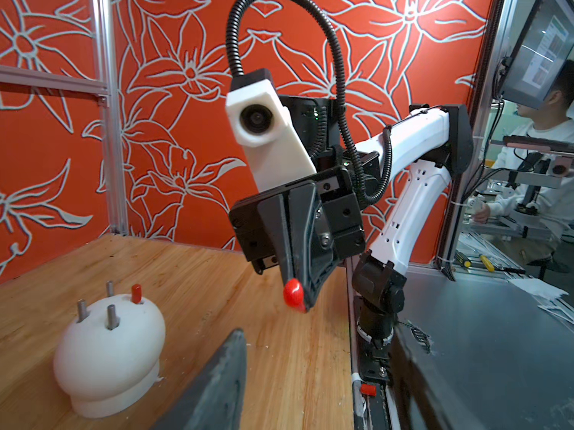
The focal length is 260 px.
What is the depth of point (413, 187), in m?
0.477
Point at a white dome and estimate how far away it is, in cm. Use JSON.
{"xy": [104, 360], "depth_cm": 30.6}
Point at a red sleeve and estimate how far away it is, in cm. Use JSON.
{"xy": [136, 293], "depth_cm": 35.2}
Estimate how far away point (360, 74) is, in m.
0.694
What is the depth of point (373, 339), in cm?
47.3
